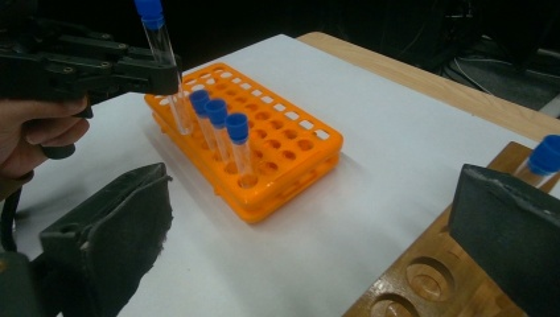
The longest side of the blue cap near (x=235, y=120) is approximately 2 cm.
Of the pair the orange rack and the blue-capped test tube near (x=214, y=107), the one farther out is the orange rack.
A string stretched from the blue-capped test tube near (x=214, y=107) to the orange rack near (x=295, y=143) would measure 9 cm.
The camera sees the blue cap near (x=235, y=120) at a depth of 21 cm.
